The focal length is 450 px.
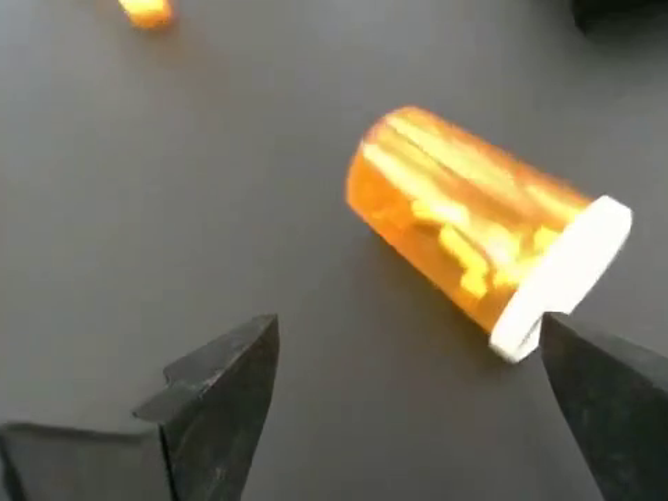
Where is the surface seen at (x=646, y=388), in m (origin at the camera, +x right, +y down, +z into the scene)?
(0.050, 0.022, 0.068)

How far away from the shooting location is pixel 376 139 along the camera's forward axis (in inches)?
5.28

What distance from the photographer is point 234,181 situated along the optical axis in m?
0.182

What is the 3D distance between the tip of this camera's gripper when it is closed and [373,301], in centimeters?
4.0

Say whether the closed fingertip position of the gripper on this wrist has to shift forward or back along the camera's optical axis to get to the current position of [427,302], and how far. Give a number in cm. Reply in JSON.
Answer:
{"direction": "forward", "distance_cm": 3.6}

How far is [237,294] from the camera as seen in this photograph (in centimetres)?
15.7

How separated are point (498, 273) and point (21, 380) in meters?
0.156

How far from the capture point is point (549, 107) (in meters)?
0.175

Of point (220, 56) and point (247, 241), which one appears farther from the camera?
point (220, 56)

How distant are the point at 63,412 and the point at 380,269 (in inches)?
4.38

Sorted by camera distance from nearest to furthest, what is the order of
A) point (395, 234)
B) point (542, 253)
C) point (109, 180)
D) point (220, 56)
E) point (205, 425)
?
1. point (205, 425)
2. point (542, 253)
3. point (395, 234)
4. point (109, 180)
5. point (220, 56)

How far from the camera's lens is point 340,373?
0.137m

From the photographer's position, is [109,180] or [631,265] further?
[109,180]

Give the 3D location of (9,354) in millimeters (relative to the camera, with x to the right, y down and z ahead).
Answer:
(-112, 36, 161)

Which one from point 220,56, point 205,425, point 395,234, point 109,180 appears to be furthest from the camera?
point 220,56

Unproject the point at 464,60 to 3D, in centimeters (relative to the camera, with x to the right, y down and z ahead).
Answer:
(5.8, -8.4, 19.5)

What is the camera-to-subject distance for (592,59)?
0.184 m

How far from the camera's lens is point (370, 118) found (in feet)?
0.613

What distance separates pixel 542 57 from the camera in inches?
7.44

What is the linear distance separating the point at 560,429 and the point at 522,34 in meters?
0.169

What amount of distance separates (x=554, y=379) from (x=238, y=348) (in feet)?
0.222

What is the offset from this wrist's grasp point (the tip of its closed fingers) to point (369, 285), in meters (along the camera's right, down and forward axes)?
(-0.006, -0.007, 0.042)

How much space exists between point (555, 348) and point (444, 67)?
0.143m

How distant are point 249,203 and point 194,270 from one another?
0.033 meters

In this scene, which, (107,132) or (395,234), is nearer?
(395,234)

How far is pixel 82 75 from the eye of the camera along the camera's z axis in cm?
23.2

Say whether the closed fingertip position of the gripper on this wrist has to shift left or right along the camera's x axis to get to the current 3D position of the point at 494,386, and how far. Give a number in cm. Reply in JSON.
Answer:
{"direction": "right", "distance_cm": 2.9}
